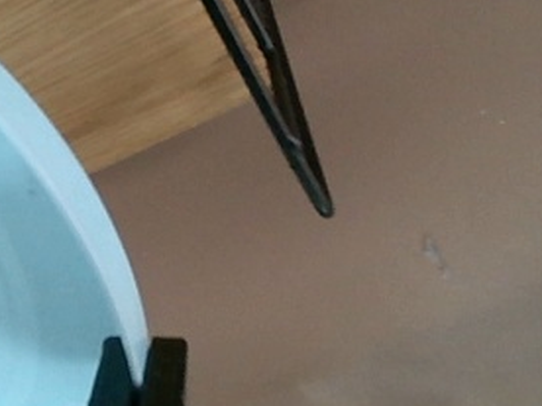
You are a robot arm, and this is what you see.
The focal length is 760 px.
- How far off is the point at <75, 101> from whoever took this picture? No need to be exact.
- 28 centimeters.
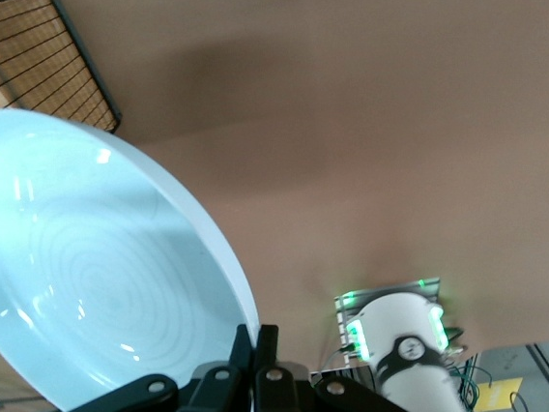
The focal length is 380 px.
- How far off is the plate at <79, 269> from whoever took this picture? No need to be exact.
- 18 centimeters.
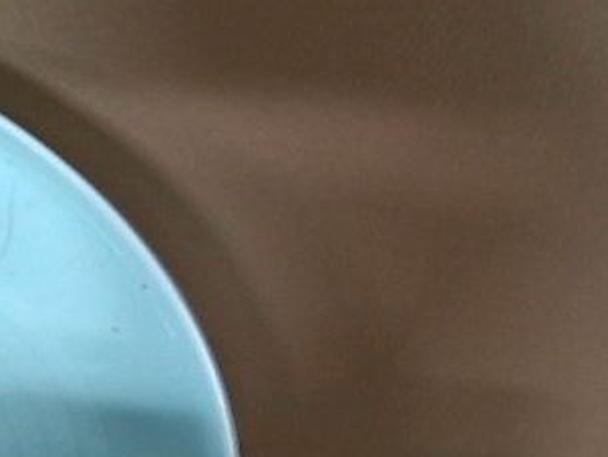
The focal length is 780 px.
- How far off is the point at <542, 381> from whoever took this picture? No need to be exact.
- 15 centimeters.
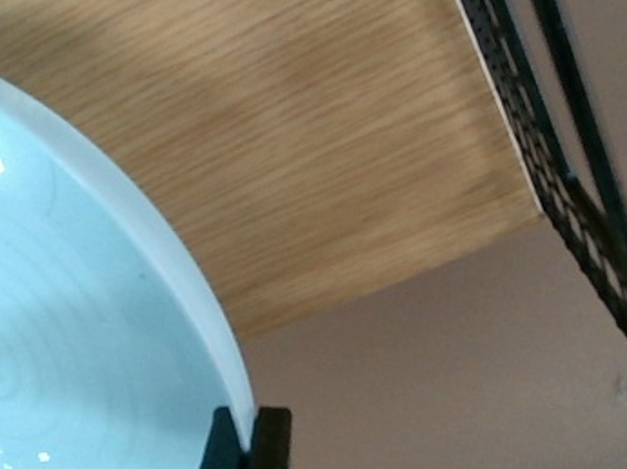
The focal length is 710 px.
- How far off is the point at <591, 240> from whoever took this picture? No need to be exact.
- 17 centimeters.
